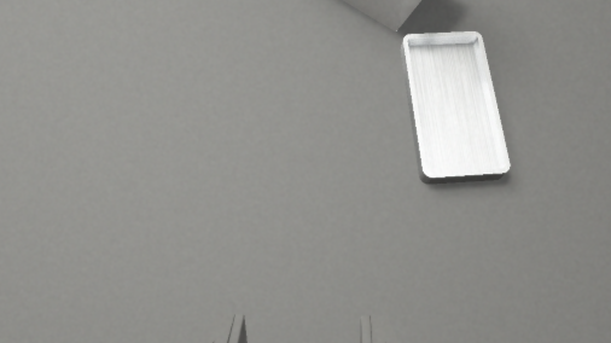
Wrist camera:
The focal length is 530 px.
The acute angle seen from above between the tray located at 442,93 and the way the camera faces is 2°.
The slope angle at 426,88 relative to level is 0°.
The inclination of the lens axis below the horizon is 68°.
